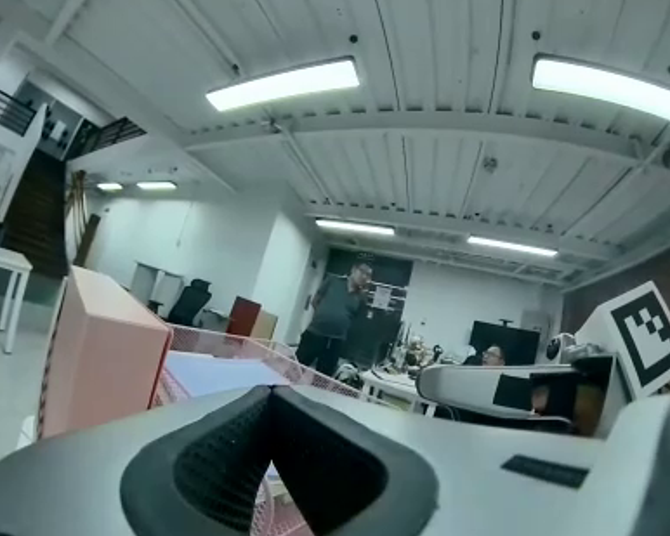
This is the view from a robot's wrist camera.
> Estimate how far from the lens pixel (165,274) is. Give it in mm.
3516 millimeters.
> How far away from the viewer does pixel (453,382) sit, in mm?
175 millimeters.
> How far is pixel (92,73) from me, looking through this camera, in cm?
151.4 centimeters.
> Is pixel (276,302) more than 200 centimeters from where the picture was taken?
Yes.
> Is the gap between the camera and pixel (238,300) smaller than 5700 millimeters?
Yes.
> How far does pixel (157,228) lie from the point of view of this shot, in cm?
413.5 centimeters.
